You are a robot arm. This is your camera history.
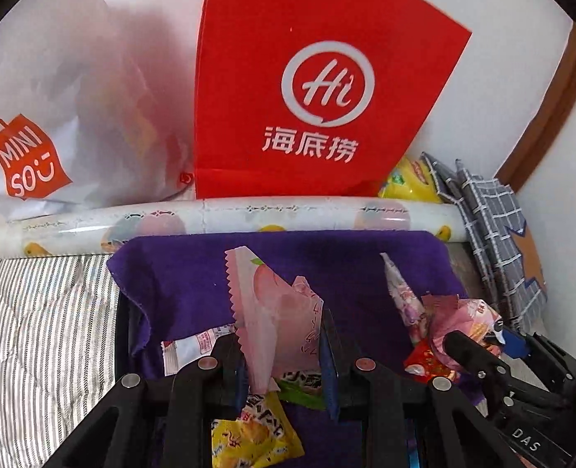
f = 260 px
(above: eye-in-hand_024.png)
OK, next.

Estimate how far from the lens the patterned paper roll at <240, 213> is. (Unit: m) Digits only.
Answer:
0.222
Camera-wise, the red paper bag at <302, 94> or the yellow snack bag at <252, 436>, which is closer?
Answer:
yellow snack bag
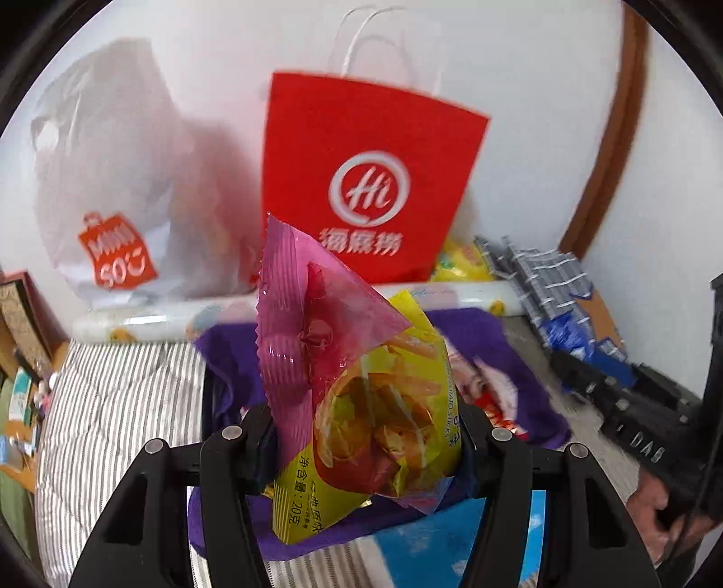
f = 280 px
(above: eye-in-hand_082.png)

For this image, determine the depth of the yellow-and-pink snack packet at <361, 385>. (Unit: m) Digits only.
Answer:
0.072
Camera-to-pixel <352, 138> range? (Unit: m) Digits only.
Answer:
0.235
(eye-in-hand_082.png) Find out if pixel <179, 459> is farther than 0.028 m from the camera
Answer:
Yes.
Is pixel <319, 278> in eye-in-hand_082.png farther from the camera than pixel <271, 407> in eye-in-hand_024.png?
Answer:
No.
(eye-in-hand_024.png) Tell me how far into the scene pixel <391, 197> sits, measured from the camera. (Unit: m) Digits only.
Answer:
0.318
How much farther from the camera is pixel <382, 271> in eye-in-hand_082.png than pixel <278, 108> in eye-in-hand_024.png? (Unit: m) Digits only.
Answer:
0.149
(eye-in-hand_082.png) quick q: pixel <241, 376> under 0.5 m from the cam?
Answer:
Yes.
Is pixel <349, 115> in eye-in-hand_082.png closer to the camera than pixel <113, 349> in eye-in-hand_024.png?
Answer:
No.
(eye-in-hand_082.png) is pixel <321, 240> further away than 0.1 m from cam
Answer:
Yes.
